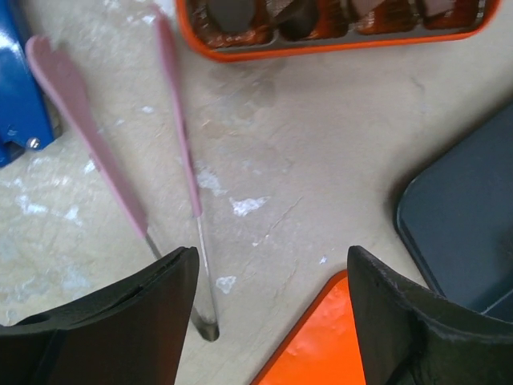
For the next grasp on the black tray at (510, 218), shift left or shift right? Looks like right.
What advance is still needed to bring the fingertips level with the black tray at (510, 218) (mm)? Close to 135 mm.
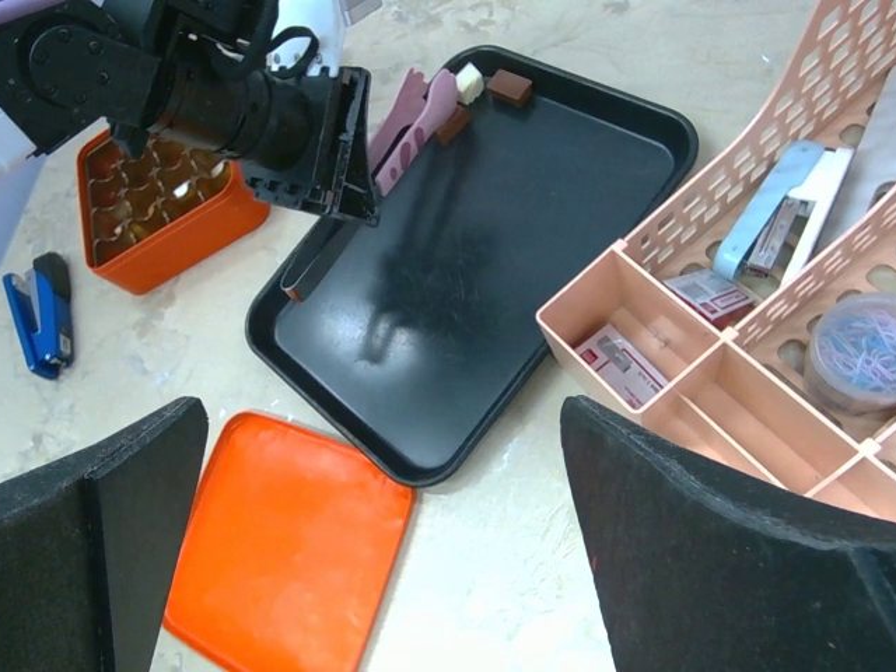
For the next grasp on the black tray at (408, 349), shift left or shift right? Looks like right.
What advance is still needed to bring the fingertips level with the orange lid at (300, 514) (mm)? Close to 114 mm.
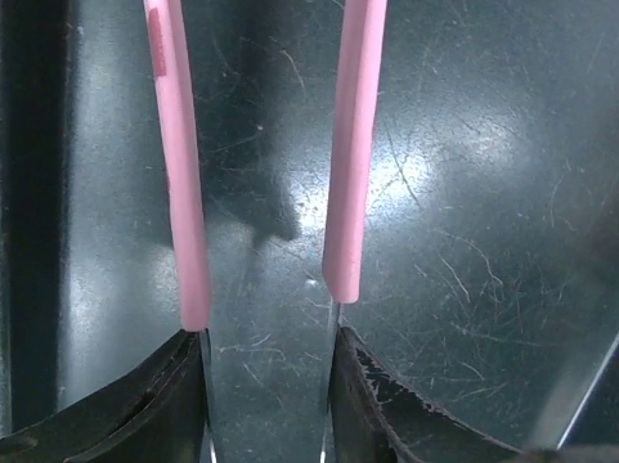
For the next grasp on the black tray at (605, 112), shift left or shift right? Looks like right.
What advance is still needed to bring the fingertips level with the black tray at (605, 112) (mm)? Close to 68 mm.
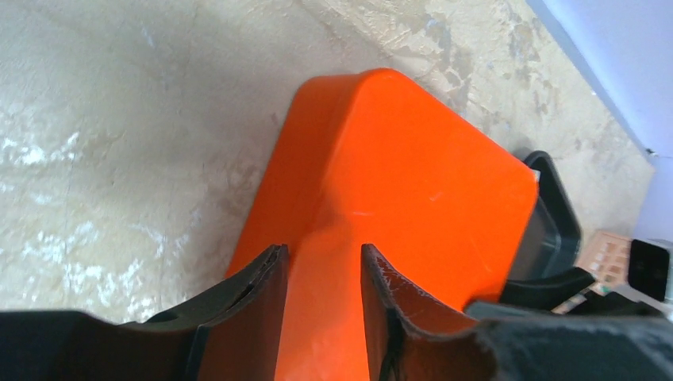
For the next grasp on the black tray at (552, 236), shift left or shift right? Looks like right.
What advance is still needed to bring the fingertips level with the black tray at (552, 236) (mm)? Close to 190 mm.
